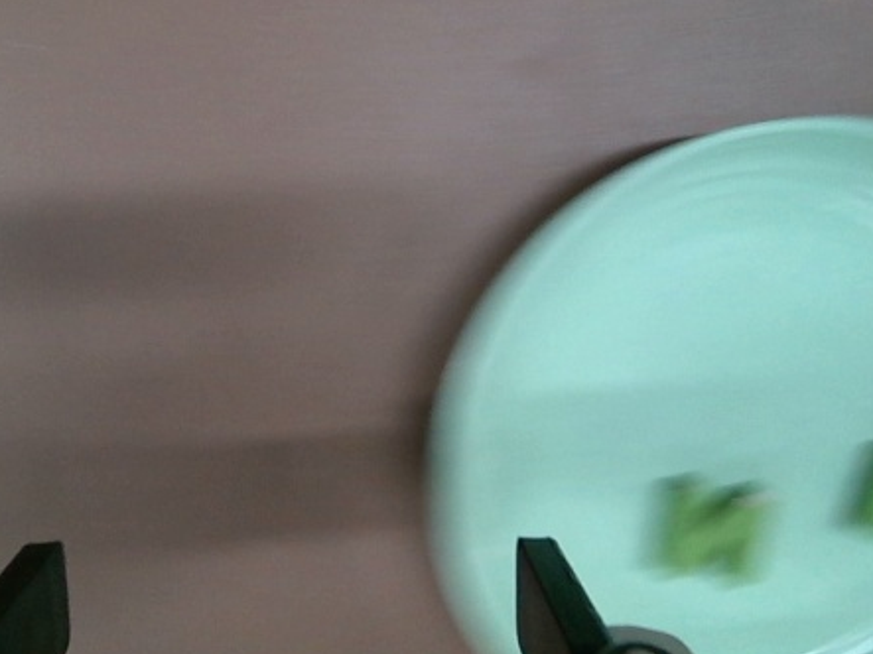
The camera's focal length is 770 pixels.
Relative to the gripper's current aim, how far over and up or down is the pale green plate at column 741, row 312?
132 millimeters to the right, then 41 millimeters up
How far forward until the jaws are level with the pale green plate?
69 millimeters
